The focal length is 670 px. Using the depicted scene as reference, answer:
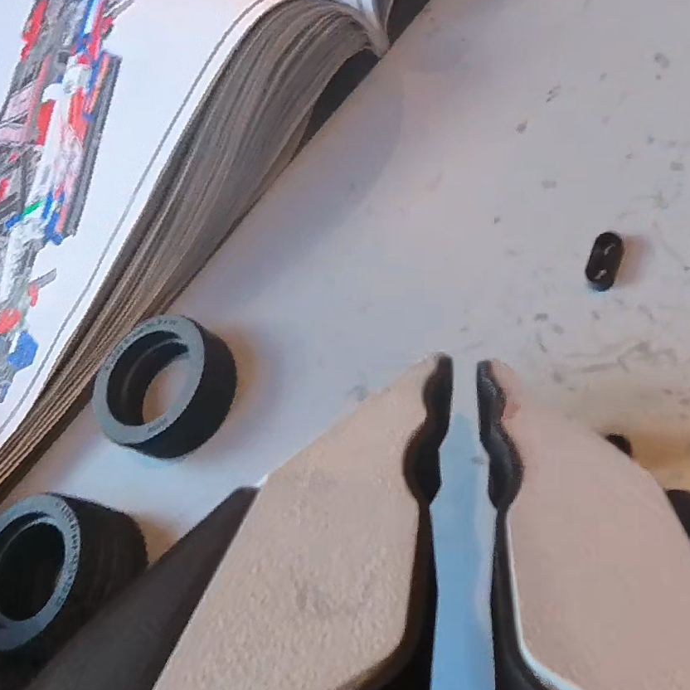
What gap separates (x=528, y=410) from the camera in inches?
4.25

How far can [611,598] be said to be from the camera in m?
0.070

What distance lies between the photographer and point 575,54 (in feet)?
0.670

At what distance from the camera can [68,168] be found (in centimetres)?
26.2

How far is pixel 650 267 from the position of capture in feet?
0.525

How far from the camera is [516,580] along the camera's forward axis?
0.075 m

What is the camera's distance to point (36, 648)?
18.1cm
